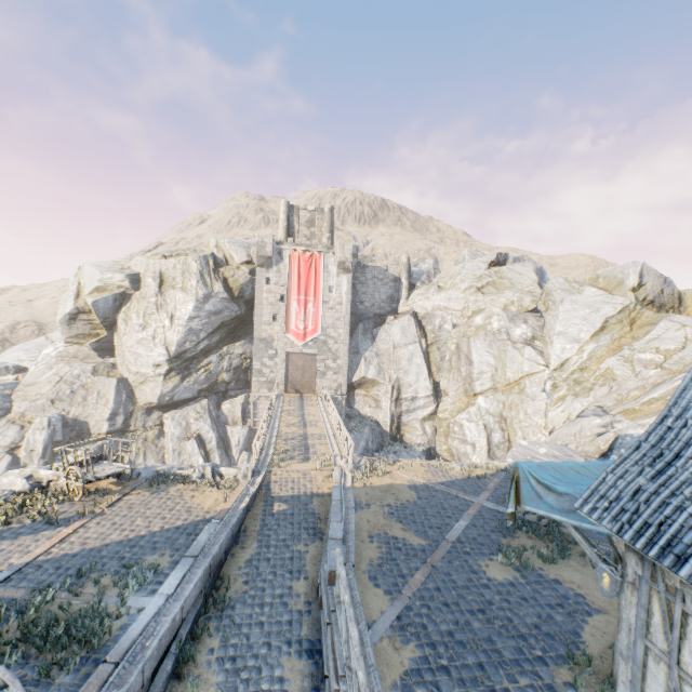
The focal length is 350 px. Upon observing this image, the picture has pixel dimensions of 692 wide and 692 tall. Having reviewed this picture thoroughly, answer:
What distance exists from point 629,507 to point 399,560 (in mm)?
6269

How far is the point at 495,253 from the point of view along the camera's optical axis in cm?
3897

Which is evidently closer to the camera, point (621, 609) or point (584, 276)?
point (621, 609)

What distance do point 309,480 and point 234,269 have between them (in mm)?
25544

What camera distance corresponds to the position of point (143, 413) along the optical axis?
1228 inches

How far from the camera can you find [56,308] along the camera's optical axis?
2260 inches

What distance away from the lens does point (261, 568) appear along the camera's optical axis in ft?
33.8

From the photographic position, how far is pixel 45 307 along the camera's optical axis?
190 feet

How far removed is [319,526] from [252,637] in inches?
160

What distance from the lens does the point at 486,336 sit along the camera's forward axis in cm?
2959

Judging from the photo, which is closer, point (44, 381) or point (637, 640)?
point (637, 640)

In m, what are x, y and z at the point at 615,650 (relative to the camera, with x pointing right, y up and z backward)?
(4.87, -5.49, -6.24)

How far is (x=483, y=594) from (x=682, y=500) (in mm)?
5511

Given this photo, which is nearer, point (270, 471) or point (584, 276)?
point (270, 471)

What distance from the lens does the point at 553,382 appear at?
2434 centimetres

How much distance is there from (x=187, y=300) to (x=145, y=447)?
1333 cm

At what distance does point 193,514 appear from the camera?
1147 cm

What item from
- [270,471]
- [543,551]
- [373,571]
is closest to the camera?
[373,571]

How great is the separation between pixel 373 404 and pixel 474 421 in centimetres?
965

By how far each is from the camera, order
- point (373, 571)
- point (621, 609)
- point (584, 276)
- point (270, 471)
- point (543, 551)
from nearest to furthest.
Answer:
1. point (621, 609)
2. point (373, 571)
3. point (543, 551)
4. point (270, 471)
5. point (584, 276)

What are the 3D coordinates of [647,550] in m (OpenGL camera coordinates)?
(4.13, -2.81, -4.75)

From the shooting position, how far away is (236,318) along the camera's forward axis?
33.6 meters

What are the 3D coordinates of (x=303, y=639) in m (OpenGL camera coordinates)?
(-1.04, -7.13, -8.40)
